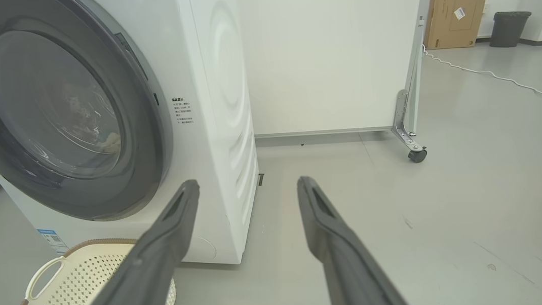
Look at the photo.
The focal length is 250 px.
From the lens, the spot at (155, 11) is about 33.7 cm away.
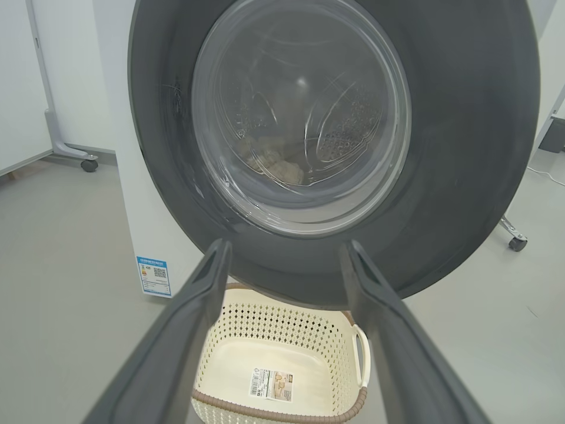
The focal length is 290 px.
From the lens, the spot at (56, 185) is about 109.8 cm away.
